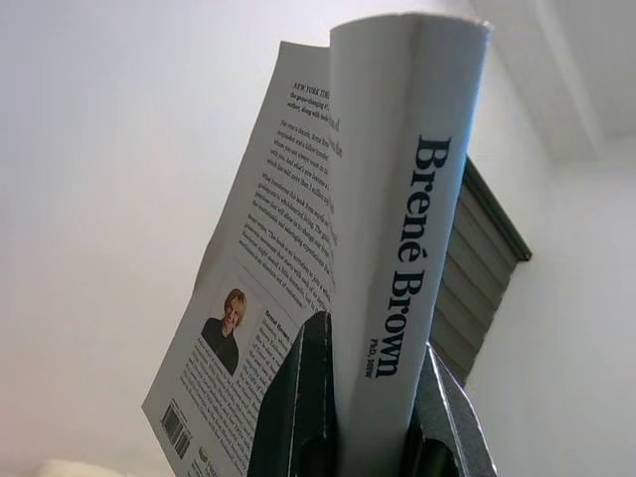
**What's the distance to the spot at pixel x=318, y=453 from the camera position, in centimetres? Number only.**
6.1

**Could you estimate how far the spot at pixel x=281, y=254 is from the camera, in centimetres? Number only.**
15.1

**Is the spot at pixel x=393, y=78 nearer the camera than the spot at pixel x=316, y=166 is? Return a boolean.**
True

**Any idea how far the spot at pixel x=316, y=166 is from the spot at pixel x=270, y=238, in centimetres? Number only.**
3.4

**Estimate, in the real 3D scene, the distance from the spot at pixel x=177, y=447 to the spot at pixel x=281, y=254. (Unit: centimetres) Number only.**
9.8

